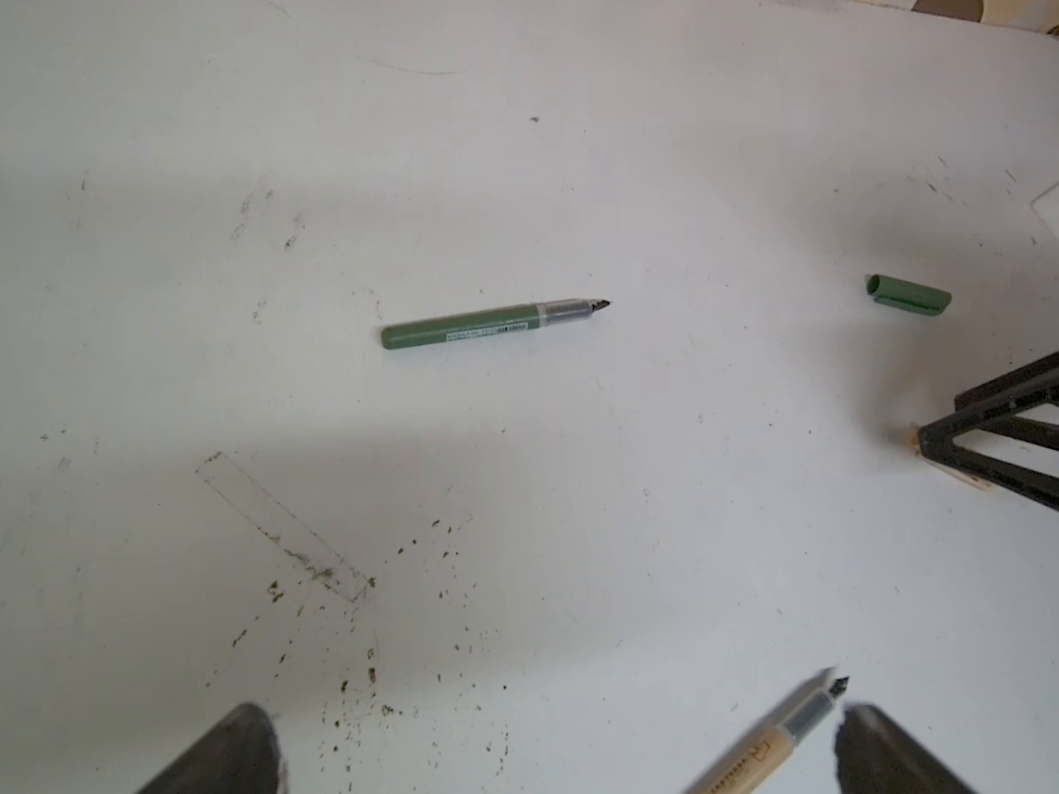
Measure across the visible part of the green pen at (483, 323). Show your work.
True span ≈ 12.1 cm
Edge pixels: (380, 338), (606, 306)
Span in the image = √((606 − 380)² + (338 − 306)²) = 228 px
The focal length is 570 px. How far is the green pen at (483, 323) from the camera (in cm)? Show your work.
Depth = focal length × true span / span in the image = 570 × 12.1 / 228 = 30.2 cm
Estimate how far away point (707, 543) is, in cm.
28.0
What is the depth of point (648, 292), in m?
0.334
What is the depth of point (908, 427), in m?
0.342
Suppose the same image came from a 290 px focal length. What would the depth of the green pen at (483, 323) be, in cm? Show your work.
Depth = focal length × true span / span in the image = 290 × 12.1 / 228 = 15.4 cm
